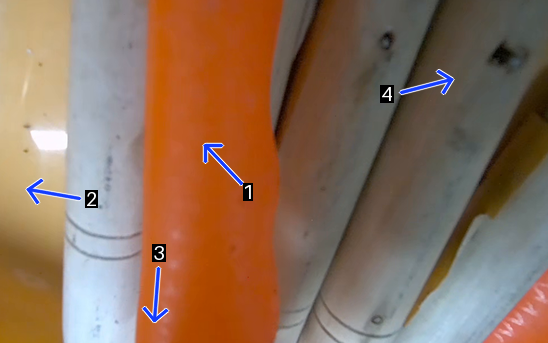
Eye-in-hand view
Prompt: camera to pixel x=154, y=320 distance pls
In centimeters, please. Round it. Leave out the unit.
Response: 6

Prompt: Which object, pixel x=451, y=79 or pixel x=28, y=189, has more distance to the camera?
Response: pixel x=28, y=189

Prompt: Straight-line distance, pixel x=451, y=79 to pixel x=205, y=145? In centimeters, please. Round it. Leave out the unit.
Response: 5

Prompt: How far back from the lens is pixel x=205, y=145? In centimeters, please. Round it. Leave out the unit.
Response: 6

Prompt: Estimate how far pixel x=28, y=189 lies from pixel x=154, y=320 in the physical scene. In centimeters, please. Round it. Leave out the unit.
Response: 7

